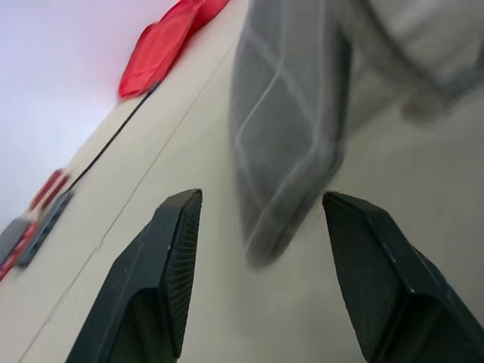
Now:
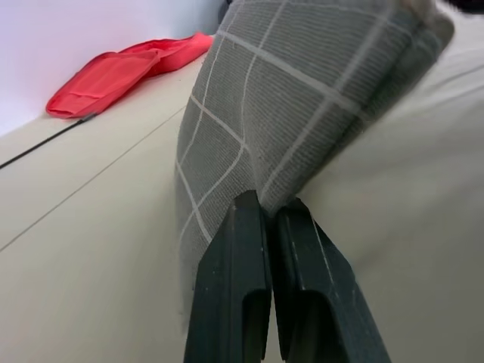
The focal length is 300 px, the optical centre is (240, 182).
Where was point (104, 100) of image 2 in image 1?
[161, 67]
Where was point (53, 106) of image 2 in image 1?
[123, 90]
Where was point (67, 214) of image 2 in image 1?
[163, 163]
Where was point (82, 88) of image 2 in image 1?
[140, 65]
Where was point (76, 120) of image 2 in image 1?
[145, 94]
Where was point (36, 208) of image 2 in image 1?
[138, 168]
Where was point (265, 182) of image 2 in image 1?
moved
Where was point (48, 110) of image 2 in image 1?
[121, 95]
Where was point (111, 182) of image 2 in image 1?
[189, 127]
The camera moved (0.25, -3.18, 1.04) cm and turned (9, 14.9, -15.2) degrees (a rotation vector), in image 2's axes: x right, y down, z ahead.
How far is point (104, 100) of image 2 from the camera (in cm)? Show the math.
In image 1: (161, 67)
Lens distortion: small
Without the rotation = (161, 67) rotated by (-9, -14.9, 15.2) degrees = (107, 83)
Disparity in y = 83 - 100 = -17 px
Pixels from centre = 83 - 182 = -99 px
Depth = (focal length * move down - pixels from centre * move ahead) / disparity = (300 * (-3.18) - (-99) * 1.04) / (-17) = (-954 - (-102.96)) / (-17) = -851.04 / (-17) = 50.1 cm
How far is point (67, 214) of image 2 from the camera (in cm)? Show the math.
In image 1: (163, 163)
Lens distortion: small
Without the rotation = (163, 163) rotated by (-9, -14.9, 15.2) degrees = (75, 178)
Disparity in y = 178 - 214 = -36 px
Pixels from centre = 178 - 182 = -4 px
Depth = (focal length * move down - pixels from centre * move ahead) / disparity = (300 * (-3.18) - (-4) * 1.04) / (-36) = (-954 - (-4.16)) / (-36) = -949.84 / (-36) = 26.4 cm
